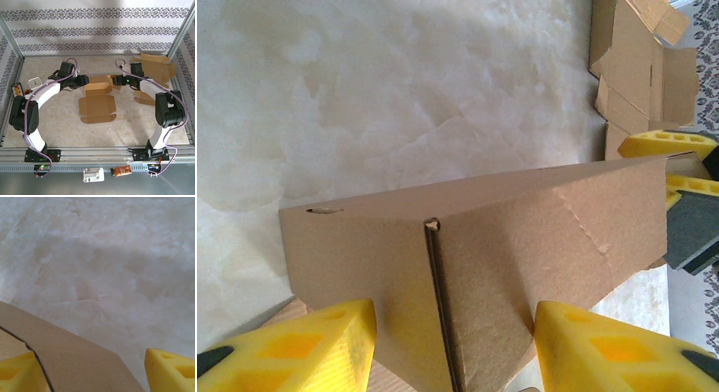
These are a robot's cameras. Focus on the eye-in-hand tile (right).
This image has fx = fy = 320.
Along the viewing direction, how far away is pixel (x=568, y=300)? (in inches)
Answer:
Around 4.2in.
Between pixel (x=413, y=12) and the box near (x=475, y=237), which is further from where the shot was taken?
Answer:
Pixel (x=413, y=12).
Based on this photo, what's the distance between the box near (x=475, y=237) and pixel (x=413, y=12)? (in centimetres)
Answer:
Around 22.8cm.
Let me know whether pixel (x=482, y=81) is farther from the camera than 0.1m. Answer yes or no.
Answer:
Yes.
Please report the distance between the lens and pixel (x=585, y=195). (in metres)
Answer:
Around 0.114m.
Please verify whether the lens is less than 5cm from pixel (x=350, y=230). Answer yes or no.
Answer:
No.
